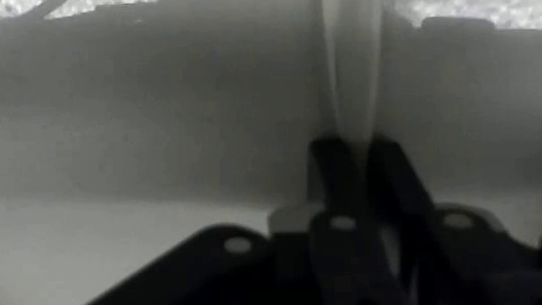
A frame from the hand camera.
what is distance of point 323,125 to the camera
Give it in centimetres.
17.0cm.
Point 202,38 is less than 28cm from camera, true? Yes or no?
Yes.
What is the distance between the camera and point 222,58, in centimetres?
16.1cm.
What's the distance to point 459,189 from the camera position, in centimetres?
17.9cm.
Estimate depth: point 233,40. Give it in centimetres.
16.0cm.
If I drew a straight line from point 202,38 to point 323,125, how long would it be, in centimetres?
3.4cm.
